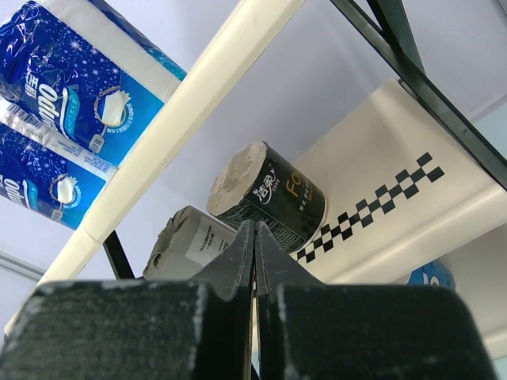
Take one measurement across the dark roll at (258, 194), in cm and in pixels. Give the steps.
Actual span ≈ 12.5 cm
Opposite edges: (225, 168), (313, 237)
Span in the image = √((313 − 225)² + (237 − 168)²) = 112 px
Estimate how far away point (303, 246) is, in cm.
33.7
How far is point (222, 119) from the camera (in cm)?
59.8
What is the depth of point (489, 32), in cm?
47.9
